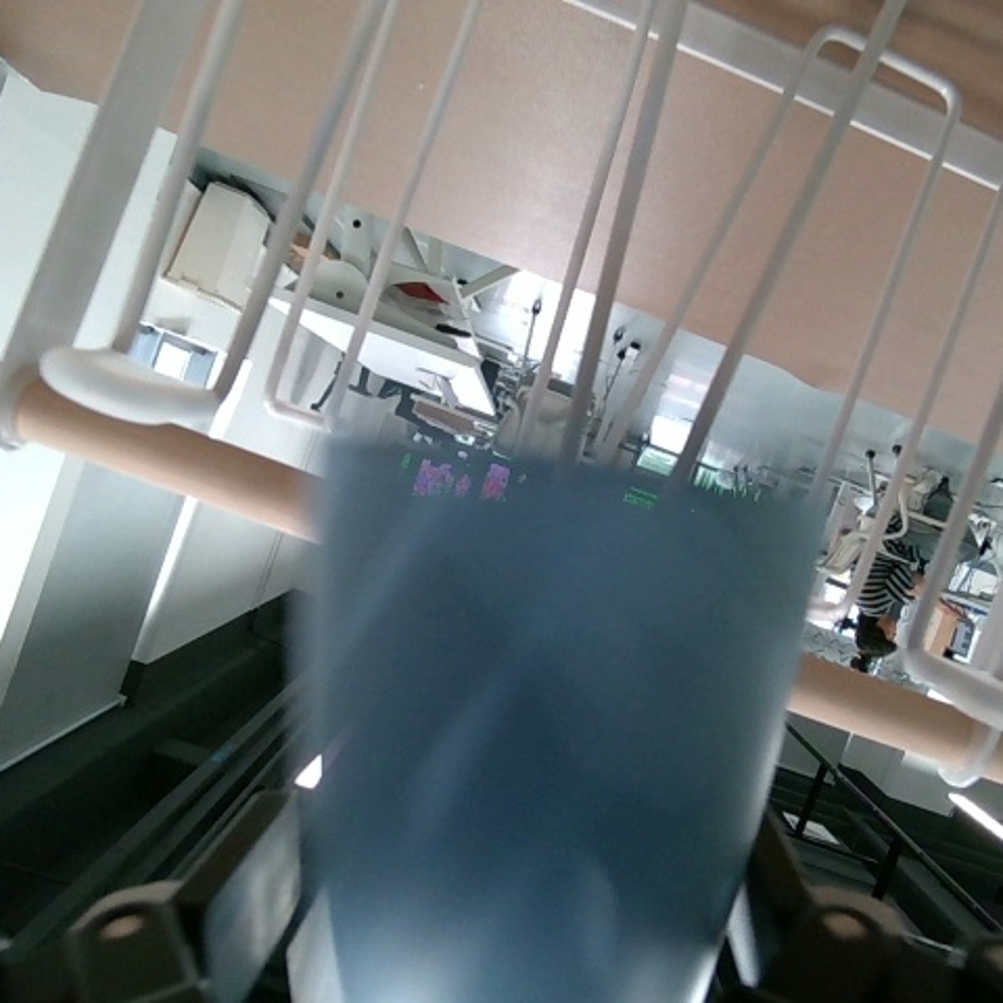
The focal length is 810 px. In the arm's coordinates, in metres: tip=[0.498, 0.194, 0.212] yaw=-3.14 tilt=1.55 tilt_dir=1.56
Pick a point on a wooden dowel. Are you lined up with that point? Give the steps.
Wooden dowel: pixel (143, 444)
Where the gripper would land, going straight down: above the picture
Error right in the picture: about -0.097 m
Error up in the picture: about -0.005 m
Picture right, in the arm's axes = (cos(yaw), sin(yaw)) = (cos(-3.14), sin(-3.14)) = (-1.000, -0.002)
Picture up, in the arm's axes = (-sin(yaw), cos(yaw)) = (0.002, -1.000)
Move = error right * picture right + error up * picture up = -0.097 * (-1.000, -0.002) + (-0.005) * (0.002, -1.000) = (0.097, 0.005) m
Target = tip + move = (0.498, 0.194) + (0.097, 0.005) = (0.595, 0.199) m
Distance to move = sqrt(0.097^2 + 0.005^2) = 0.097 m
Lined up (within 0.02 m)? 0.097 >= 0.02, so no
